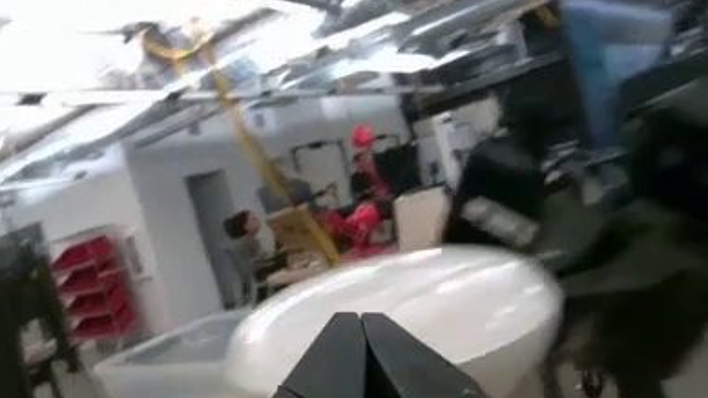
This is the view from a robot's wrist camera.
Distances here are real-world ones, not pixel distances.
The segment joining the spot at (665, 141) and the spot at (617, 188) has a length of 30 mm.
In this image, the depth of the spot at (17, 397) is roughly 1068 mm.
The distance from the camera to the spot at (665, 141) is 278 mm.
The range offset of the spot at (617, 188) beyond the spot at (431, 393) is 223 mm.
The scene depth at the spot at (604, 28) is 1034 mm.
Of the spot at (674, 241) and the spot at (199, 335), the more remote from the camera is the spot at (199, 335).
